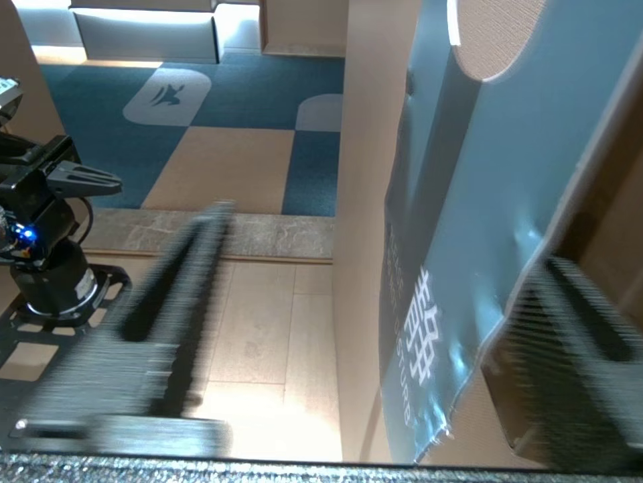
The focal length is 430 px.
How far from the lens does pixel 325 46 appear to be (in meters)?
2.95

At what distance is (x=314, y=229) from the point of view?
1.48m

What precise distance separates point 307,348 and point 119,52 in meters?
2.45

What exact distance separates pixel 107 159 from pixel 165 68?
1135 mm

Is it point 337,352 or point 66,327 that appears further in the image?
point 337,352

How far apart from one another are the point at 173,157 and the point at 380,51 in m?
1.60

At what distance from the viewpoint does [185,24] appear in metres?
2.58

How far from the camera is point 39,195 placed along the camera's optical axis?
0.45 meters

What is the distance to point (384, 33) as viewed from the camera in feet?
1.48

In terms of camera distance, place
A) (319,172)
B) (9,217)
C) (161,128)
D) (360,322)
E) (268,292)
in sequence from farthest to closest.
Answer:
(161,128) → (319,172) → (268,292) → (360,322) → (9,217)

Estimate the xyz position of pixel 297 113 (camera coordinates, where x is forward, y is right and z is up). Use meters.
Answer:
(2.184, -0.121, 0.645)

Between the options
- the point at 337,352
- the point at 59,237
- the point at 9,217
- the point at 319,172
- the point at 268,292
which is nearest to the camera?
the point at 9,217

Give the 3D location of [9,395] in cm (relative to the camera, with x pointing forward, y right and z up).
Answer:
(49.5, -36.2, -17.8)

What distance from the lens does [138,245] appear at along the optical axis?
1430 mm

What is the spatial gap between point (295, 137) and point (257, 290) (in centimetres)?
93.1

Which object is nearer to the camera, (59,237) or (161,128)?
(59,237)

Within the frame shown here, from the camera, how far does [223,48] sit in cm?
284.2

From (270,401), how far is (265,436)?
8.4 centimetres

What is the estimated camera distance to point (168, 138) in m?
2.02

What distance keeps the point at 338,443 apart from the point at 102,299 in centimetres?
61.2

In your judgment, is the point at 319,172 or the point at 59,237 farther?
the point at 319,172

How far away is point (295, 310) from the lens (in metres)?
1.23

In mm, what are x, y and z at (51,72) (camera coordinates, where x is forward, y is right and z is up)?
(2801, -1758, 1098)
